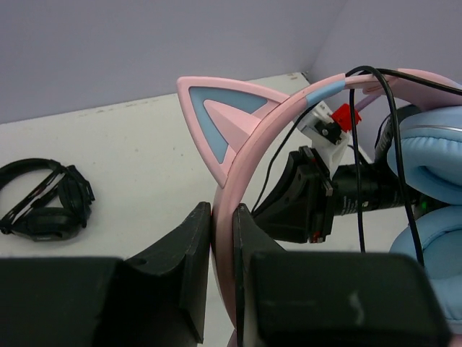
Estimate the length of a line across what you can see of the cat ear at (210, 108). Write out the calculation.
Actual size ≈ 4.1 cm
Edges: (177, 84), (249, 137)
Size in the image = sqrt((249 - 177)^2 + (137 - 84)^2) = 89 px
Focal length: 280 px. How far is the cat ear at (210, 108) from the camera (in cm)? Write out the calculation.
Depth = focal length * actual size / size in the image = 280 * 4.1 / 89 = 12.9 cm
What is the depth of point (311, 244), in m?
0.648
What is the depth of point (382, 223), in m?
0.733
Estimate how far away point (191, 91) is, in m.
0.128
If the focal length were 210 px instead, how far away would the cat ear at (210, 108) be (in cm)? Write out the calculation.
Depth = focal length * actual size / size in the image = 210 * 4.1 / 89 = 9.7 cm
